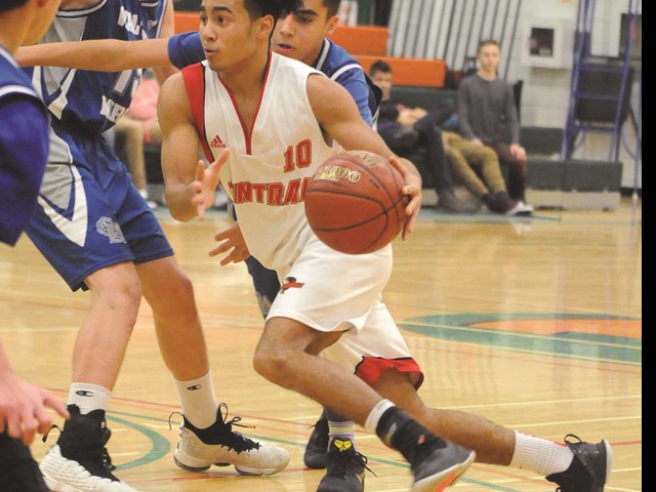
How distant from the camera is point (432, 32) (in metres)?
36.2

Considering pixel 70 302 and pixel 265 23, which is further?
pixel 70 302

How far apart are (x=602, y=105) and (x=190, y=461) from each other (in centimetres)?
2718

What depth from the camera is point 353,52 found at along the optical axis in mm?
32912

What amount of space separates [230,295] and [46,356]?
175 inches

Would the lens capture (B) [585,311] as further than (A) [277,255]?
Yes

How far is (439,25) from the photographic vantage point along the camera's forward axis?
35.6m

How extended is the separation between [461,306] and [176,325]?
7737 millimetres

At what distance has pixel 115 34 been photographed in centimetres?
831

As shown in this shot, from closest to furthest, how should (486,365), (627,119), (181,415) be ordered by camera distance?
(181,415)
(486,365)
(627,119)

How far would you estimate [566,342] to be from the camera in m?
13.7

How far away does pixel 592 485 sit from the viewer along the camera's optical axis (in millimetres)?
7229

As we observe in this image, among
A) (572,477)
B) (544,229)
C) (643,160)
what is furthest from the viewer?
(544,229)

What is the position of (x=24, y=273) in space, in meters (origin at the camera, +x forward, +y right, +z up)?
(18.10, -2.05, -0.18)

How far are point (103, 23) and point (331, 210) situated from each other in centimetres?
151

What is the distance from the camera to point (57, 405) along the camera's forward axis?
4.60m

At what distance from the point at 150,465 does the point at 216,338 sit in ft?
15.3

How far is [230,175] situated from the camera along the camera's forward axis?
315 inches

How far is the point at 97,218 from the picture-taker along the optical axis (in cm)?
787

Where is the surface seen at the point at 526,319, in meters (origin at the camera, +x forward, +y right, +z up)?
(15.20, 1.12, -0.41)

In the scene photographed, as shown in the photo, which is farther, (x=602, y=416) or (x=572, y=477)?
(x=602, y=416)

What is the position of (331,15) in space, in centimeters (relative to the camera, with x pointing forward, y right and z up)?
(903, 1, 77)

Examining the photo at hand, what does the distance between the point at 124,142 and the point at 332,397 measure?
62.3 feet
